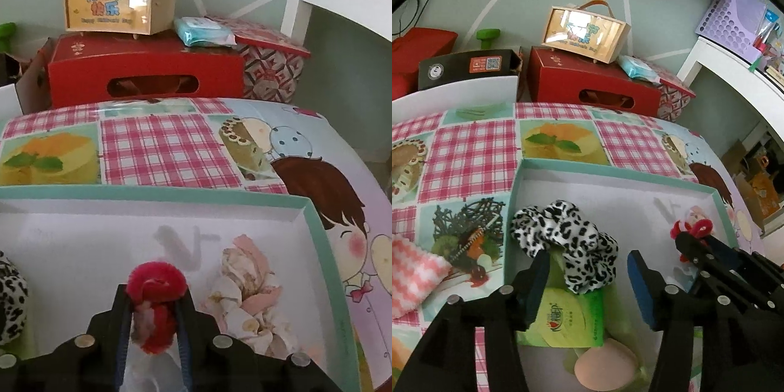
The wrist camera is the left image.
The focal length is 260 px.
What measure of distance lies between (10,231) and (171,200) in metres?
0.131

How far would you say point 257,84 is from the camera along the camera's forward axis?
524 mm

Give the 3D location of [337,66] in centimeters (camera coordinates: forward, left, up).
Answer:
(74.2, -52.1, 46.6)

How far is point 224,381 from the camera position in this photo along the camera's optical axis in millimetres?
61

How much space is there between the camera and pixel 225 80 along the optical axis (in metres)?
0.428

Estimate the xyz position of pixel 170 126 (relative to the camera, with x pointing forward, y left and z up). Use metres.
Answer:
(0.285, 0.027, 0.079)

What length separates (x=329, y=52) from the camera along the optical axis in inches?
27.44

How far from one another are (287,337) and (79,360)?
0.349 feet

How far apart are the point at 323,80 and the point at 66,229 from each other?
93.2 cm

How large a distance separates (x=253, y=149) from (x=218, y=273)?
159 mm

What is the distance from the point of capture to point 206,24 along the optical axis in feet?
1.347

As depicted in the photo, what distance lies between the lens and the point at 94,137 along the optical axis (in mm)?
256

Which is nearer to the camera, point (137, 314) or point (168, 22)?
point (137, 314)

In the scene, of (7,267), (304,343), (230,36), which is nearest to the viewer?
(7,267)

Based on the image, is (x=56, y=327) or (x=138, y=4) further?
(x=138, y=4)

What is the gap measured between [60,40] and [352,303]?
60.8 centimetres

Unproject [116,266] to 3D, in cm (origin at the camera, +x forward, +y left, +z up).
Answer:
(16.6, 5.3, -4.8)

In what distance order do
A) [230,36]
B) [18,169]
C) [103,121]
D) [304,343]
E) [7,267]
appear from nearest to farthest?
[7,267]
[304,343]
[18,169]
[103,121]
[230,36]

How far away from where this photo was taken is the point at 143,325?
0.099m

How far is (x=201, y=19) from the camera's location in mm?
437

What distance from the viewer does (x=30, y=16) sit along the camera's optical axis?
0.405 metres

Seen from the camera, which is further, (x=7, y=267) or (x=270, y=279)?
(x=270, y=279)

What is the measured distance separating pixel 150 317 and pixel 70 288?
0.266 ft
